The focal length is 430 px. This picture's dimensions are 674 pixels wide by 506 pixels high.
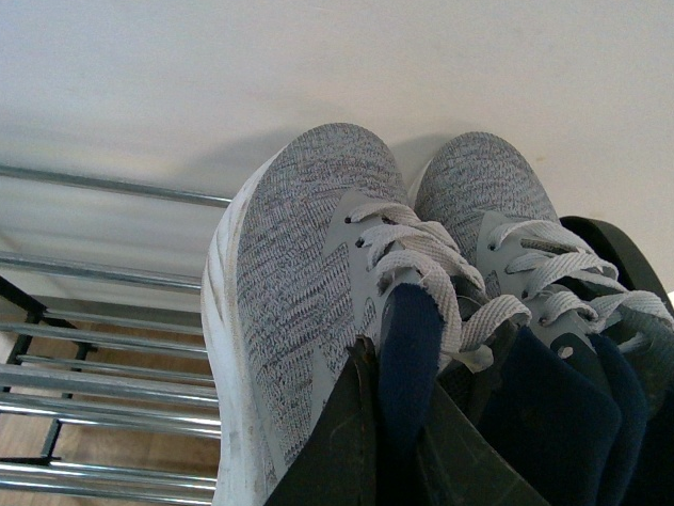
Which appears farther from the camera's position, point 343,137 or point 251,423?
point 343,137

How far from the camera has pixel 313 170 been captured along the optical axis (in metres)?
0.192

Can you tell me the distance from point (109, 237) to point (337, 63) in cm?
29.2

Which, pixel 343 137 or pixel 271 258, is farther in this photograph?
pixel 343 137

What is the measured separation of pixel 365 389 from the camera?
7.5 cm

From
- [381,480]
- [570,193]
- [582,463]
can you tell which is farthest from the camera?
[570,193]

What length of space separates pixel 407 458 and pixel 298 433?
0.165 feet

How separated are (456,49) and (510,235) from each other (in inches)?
3.92

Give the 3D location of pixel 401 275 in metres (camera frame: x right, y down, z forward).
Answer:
(0.015, 0.005, 0.100)

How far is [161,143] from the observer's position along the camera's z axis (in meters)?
0.278

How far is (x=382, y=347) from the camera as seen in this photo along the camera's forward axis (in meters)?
0.077

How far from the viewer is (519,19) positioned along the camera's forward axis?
0.197 meters

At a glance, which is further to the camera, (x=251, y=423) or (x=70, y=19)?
(x=70, y=19)

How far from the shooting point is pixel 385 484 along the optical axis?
0.068 meters

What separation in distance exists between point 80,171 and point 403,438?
322 millimetres

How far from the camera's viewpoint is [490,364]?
11.2cm

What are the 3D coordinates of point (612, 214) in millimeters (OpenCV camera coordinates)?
(211, -30, 323)

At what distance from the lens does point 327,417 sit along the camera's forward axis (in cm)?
6.9

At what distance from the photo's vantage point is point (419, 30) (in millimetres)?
204

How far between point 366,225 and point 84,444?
0.746 metres

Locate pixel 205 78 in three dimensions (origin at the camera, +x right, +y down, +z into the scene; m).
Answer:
(-0.072, -0.096, 0.233)

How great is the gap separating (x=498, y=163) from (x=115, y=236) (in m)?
0.340

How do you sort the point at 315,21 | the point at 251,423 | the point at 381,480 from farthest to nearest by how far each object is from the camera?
the point at 315,21 → the point at 251,423 → the point at 381,480
